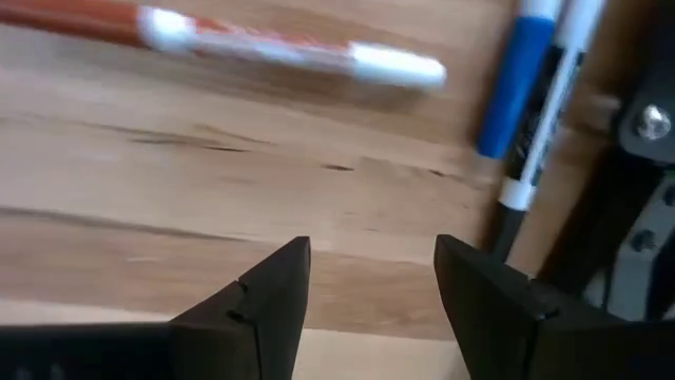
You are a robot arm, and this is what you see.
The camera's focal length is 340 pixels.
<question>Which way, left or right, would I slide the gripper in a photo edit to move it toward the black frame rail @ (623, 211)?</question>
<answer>right</answer>
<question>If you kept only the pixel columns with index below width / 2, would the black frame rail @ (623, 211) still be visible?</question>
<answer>no</answer>
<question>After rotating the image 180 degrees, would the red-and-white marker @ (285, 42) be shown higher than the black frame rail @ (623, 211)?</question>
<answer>no</answer>
